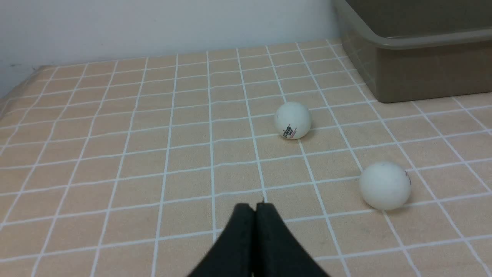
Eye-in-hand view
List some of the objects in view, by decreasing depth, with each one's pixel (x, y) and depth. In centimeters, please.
- white ball: [293, 120]; 35.3 cm
- brown plastic bin: [406, 50]; 34.6 cm
- white ball: [383, 185]; 27.9 cm

